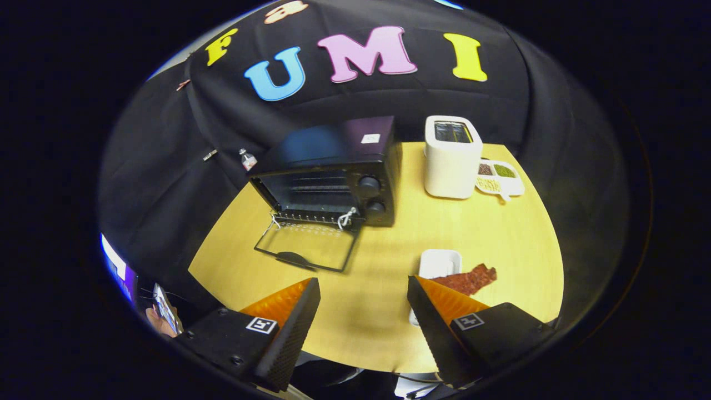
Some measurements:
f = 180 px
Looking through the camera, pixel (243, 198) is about 25 in away.
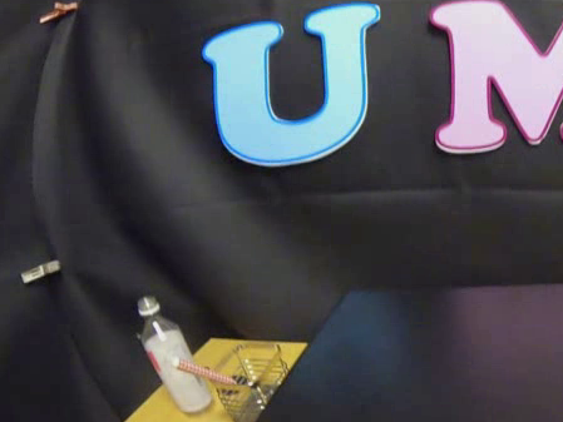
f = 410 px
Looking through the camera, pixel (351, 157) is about 26 in away.
